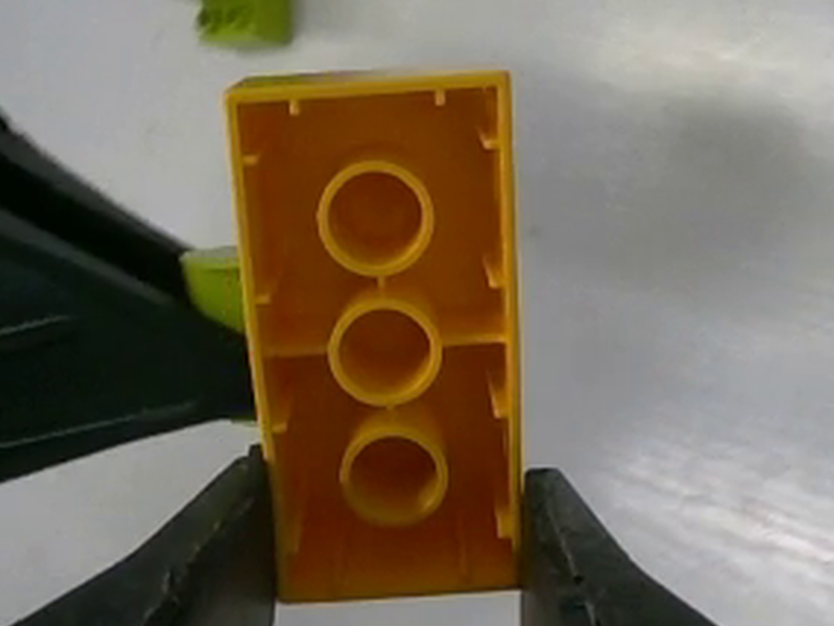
Input: Suppose the orange-yellow lego seen at (x=376, y=188) is centered in the frame; which way should the camera turn to center the lime green brick seen at (x=247, y=13) instead, right or left?
Output: left
Input: A tight bounding box around the orange-yellow lego seen at (x=376, y=188) must grow to also include the lime green brick seen at (x=247, y=13). Which side edge has to be pushed outward, the left or right one?
Output: left
Input: With depth measured from the camera, does `depth(the orange-yellow lego seen at (x=376, y=188)) < depth(the lime green brick seen at (x=247, y=13))` hold?
Output: yes
